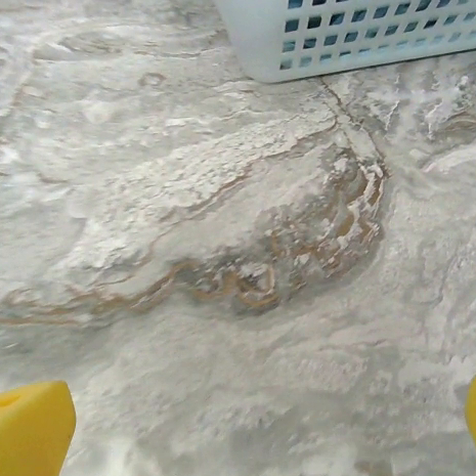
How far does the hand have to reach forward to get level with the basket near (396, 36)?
0.156 m
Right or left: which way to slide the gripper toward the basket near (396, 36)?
right
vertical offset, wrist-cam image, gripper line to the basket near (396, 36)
up 0.082 m
